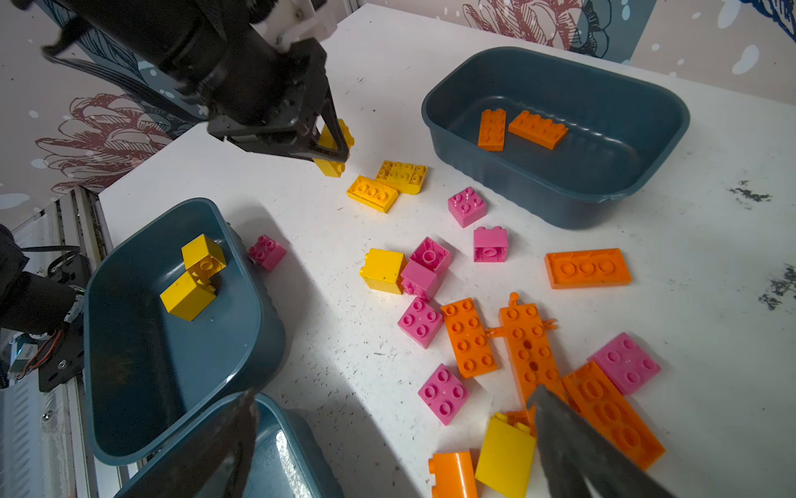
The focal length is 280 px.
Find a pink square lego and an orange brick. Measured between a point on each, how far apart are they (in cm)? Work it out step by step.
Pink square lego: at (443, 393), depth ≈ 23.0 cm
Orange brick: at (598, 401), depth ≈ 21.2 cm
Gap in the image plane ≈ 11.4 cm
Depth gap = 23.0 - 21.2 = 1.8 cm
Straight-line distance = √(gap in the image plane² + depth gap²) = √(11.4² + 1.8²) = 11.5 cm
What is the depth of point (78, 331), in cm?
35.7
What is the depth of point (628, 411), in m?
0.20
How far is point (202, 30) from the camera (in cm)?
15.6
